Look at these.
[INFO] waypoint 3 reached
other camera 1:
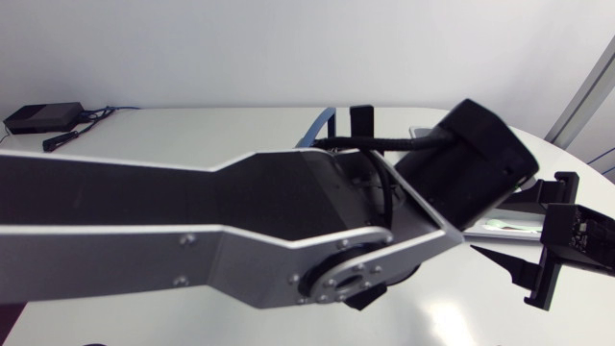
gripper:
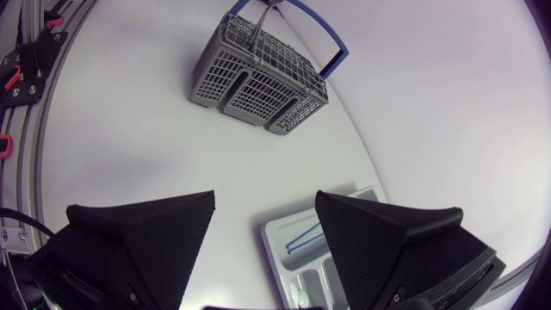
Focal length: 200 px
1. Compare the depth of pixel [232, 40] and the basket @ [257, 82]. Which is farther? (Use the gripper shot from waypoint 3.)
the basket @ [257, 82]
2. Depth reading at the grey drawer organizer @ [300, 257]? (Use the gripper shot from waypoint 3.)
about 28.6 cm
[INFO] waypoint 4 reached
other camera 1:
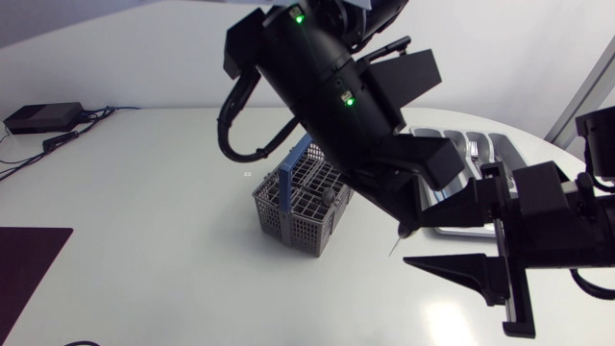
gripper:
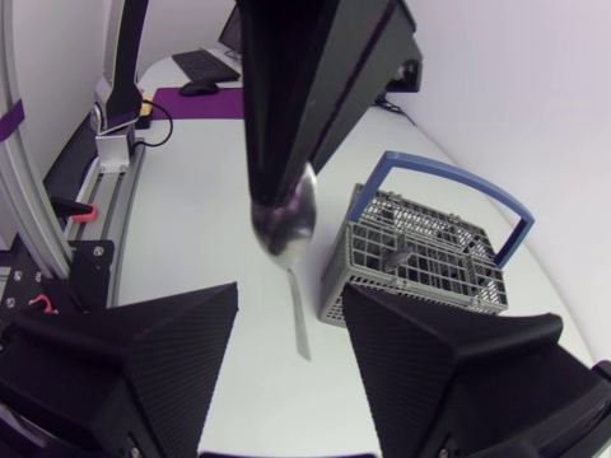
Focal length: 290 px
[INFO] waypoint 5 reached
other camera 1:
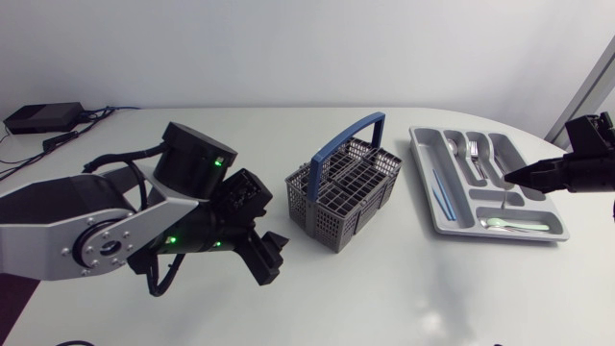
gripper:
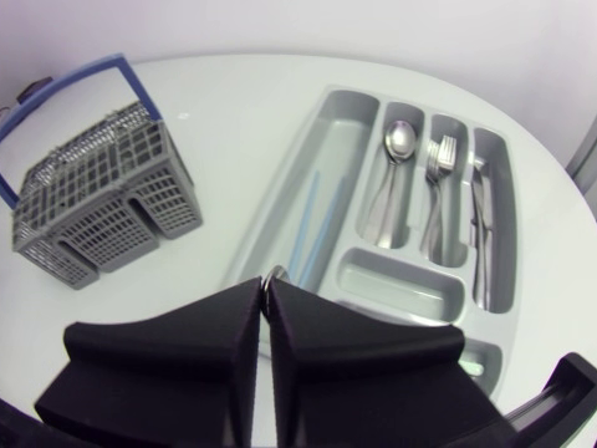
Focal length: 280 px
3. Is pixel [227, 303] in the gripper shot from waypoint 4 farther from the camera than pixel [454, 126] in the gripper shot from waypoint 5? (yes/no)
no
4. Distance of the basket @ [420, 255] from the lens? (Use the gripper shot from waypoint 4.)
about 31.5 cm
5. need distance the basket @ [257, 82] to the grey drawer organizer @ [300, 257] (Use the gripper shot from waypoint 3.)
about 29.2 cm
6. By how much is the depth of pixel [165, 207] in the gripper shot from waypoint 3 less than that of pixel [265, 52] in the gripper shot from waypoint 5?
52.7 cm
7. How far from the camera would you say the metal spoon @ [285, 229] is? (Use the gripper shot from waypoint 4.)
about 8.6 cm
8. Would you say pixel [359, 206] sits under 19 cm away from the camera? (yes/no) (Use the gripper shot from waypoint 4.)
no
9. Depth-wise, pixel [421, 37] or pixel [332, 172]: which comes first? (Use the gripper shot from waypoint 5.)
pixel [332, 172]
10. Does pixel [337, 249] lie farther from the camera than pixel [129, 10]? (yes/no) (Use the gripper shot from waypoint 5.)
no
